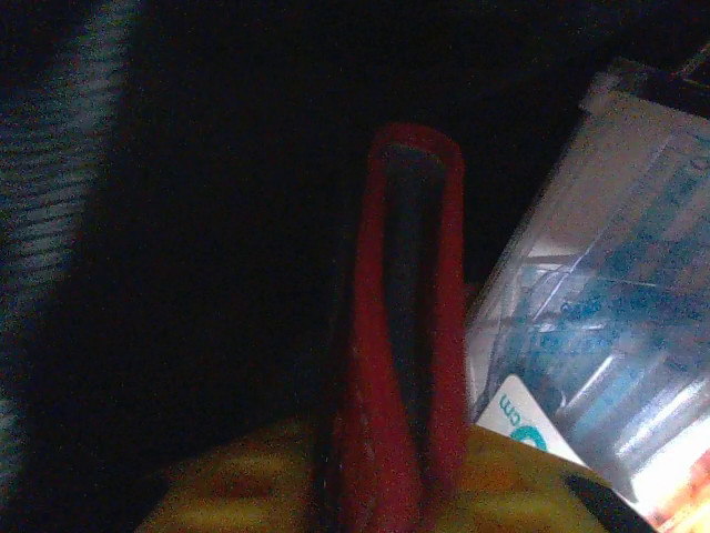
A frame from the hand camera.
What depth would a depth sensor at the camera report for the spot at pixel x=192, y=516 in metres? Number only. Answer: 0.057
What depth would a depth sensor at the camera report for the spot at pixel x=162, y=480 in metres? Number only. Answer: 0.064
What depth would a depth sensor at the camera report for the spot at pixel x=398, y=428 in metres? Number only. Answer: 0.069
What depth would a depth sensor at the camera report for the spot at pixel x=266, y=490 in metres? Number only. Answer: 0.069
What depth would a depth sensor at the camera report for the spot at pixel x=233, y=492 in metres? Number only. Answer: 0.071
What depth would a depth sensor at the camera report for the spot at pixel x=530, y=461 in metres? Number only. Answer: 0.067
